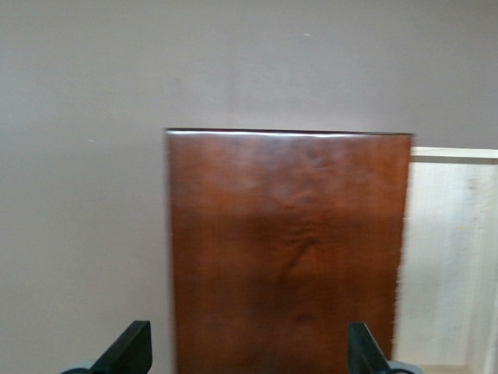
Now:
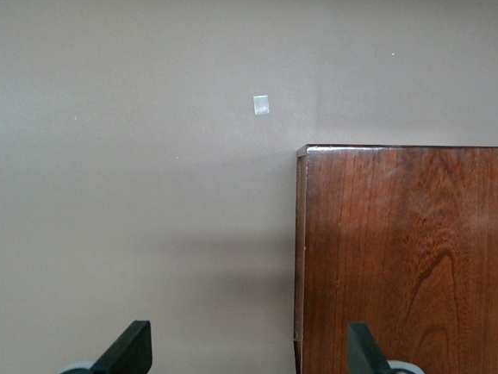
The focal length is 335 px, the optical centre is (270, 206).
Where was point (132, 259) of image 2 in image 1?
[50, 242]
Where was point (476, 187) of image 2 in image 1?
[341, 174]
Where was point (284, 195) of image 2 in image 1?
hidden
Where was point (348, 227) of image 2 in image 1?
[210, 213]
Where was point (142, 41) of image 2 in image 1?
[48, 19]
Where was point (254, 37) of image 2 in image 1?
[163, 16]
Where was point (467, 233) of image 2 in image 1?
[333, 221]
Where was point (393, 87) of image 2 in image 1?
[307, 69]
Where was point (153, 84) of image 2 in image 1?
[63, 65]
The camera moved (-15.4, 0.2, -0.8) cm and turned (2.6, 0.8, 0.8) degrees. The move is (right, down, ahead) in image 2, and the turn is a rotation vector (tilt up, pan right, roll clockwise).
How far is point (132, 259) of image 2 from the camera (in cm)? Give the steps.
Same point in image 1: (50, 242)
Lens distortion: small
With the camera's turn undone = (50, 242) rotated by (-2.6, -0.8, -0.8) degrees = (42, 261)
Disparity in x = 42 - 132 = -90 px
Pixels from centre = 42 - 270 = -228 px
Depth = (focal length * move right - pixels from centre * move ahead) / disparity = (335 * (-15.4) - (-228) * (-0.8)) / (-90) = (-5159 - 182.4) / (-90) = -5341.4 / (-90) = 59.3 cm
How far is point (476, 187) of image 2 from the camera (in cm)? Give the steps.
Same point in image 1: (341, 174)
Lens distortion: small
With the camera's turn undone = (341, 174) rotated by (-2.6, -0.8, -0.8) degrees = (336, 188)
Disparity in x = 336 - 476 = -140 px
Pixels from centre = 336 - 270 = 66 px
Depth = (focal length * move right - pixels from centre * move ahead) / disparity = (335 * (-15.4) - 66 * (-0.8)) / (-140) = (-5159 - (-52.8)) / (-140) = -5106.2 / (-140) = 36.5 cm
